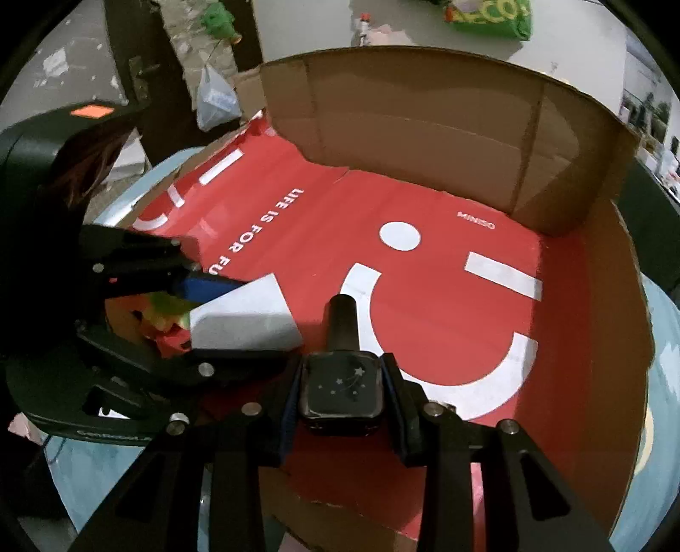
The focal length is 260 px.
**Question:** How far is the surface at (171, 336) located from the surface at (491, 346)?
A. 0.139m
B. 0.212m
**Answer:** B.

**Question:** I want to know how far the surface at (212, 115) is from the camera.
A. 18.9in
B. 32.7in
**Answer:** B.

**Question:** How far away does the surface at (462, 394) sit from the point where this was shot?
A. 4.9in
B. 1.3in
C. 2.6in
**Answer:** A.

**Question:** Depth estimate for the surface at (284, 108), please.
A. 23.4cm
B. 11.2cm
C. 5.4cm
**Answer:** A.

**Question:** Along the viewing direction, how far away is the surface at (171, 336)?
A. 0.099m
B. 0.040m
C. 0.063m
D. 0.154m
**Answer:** D.

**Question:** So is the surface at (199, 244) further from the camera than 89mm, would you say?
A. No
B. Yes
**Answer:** B.

